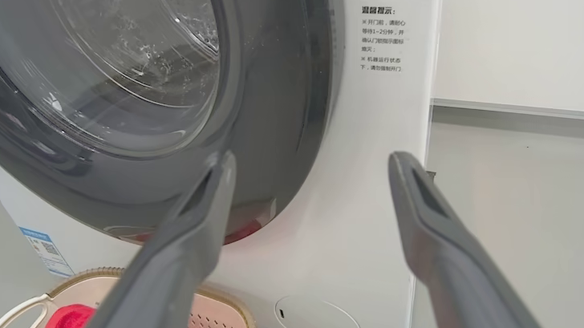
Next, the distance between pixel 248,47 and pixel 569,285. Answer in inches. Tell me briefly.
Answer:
Roughly 24.7 inches.
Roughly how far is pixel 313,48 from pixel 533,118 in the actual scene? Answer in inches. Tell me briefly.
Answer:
That's roughly 38.3 inches.
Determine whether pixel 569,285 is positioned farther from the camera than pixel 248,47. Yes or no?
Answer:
yes
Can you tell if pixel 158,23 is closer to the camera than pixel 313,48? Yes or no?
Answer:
no
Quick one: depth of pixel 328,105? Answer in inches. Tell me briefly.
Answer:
I'd estimate 10.4 inches.
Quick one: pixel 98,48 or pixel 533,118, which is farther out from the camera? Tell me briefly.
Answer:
pixel 533,118
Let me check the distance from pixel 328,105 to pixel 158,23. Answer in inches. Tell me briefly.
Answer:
Around 7.9 inches.
